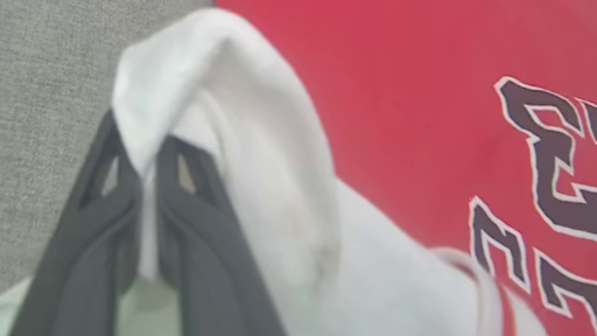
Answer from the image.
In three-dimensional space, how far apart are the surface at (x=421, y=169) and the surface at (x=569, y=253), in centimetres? 6.4cm.
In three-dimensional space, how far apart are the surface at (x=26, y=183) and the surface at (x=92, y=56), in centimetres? 5.5cm.
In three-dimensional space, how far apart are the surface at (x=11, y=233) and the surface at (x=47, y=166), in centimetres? 2.3cm.
